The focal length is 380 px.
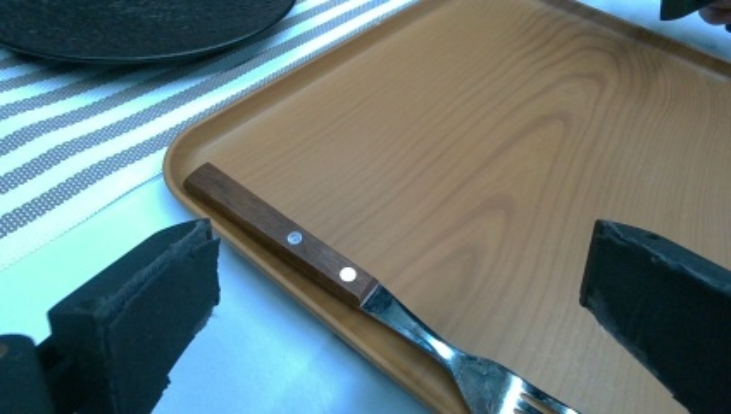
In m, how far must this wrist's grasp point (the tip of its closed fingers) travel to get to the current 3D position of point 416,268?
0.056

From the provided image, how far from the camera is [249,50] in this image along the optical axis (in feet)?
0.838

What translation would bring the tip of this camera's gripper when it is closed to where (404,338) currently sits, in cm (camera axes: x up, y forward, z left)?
(-4.3, 3.1, -0.5)

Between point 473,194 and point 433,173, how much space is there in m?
0.023

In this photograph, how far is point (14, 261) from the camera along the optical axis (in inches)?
5.76

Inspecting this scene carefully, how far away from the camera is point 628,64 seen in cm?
30.5

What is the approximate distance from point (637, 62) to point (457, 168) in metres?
0.226

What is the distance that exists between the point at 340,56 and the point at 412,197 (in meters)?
0.122

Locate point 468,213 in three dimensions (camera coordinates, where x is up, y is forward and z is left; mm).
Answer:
(-3, 188, -51)

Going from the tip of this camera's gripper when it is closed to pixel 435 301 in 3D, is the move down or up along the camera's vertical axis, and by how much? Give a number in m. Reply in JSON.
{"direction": "down", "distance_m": 0.032}

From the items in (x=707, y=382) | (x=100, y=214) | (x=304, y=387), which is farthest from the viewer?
(x=100, y=214)

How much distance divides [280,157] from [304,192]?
0.026 m

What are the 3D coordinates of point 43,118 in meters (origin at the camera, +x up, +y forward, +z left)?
(0.046, 0.193, 0.168)

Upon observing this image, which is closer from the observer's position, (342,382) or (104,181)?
(342,382)

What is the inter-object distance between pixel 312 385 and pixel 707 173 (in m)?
0.267

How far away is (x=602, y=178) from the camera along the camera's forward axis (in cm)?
21.7

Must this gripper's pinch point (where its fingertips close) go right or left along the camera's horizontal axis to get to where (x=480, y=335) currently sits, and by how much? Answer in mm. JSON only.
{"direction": "right", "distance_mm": 36}

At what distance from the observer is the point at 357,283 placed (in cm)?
14.5

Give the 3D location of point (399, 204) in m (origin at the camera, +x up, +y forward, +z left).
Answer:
(0.001, 0.186, -0.017)

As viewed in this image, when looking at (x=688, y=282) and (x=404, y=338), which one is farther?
(x=404, y=338)

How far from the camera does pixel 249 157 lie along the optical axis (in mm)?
192

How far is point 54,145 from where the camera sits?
0.183 metres

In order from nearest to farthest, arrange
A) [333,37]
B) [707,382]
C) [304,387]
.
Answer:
[707,382] < [304,387] < [333,37]

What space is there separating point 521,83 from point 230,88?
7.84 inches

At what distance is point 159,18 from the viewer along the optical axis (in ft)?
0.830

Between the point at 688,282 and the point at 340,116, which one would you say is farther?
the point at 340,116

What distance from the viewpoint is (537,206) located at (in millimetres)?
196
